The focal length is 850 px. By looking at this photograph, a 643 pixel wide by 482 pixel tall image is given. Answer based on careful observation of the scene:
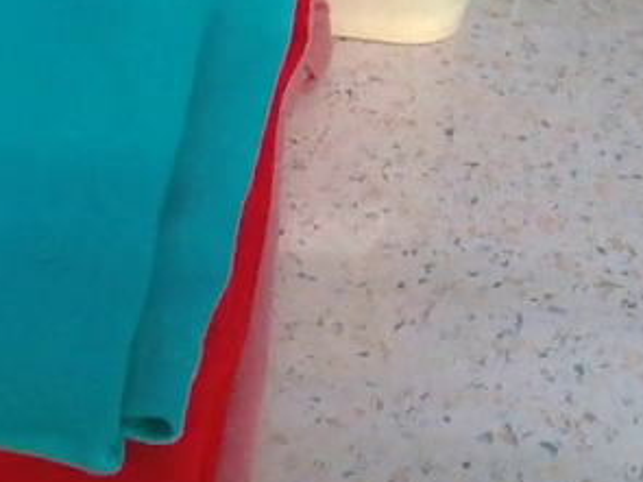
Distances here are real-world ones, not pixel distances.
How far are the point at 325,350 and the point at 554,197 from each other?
0.094m

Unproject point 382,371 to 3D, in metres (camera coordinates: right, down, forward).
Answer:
(0.015, 0.032, 0.209)

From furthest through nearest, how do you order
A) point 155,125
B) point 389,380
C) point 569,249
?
point 569,249, point 389,380, point 155,125

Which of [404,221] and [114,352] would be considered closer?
[114,352]

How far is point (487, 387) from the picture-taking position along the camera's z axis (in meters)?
0.209

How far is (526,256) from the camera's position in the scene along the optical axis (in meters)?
0.243

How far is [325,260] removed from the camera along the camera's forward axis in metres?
0.235

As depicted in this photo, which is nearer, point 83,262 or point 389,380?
point 83,262

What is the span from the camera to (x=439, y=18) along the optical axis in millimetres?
312

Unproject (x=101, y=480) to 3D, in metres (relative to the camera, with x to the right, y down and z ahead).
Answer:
(-0.037, 0.040, 0.137)

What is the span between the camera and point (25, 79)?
0.145 meters

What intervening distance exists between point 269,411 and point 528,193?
0.113m

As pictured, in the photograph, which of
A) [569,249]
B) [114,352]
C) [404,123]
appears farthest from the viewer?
[404,123]

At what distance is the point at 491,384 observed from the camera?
0.209 meters

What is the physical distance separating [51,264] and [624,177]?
7.81 inches

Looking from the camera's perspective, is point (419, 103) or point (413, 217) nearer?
point (413, 217)

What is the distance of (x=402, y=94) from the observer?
29.4cm

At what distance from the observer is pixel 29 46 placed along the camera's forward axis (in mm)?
149

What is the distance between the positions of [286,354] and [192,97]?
0.255 ft

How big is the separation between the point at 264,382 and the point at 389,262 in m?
0.054

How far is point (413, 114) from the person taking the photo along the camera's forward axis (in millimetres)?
286

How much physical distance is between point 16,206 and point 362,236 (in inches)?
4.94

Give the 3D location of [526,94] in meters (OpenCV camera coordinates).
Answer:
(0.070, -0.050, 0.299)
